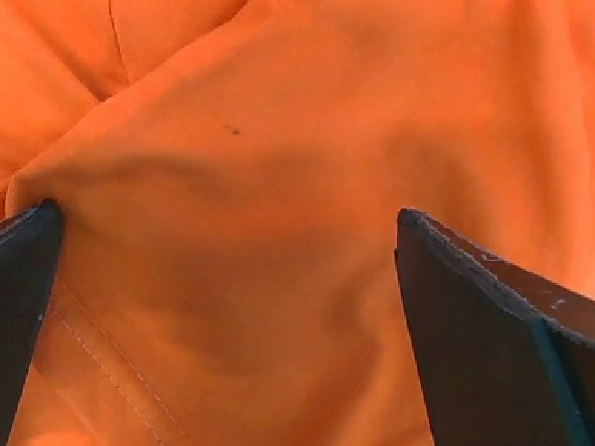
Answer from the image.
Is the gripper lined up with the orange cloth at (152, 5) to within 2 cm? no
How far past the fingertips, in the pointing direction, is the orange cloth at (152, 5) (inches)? approx. 1.5 in
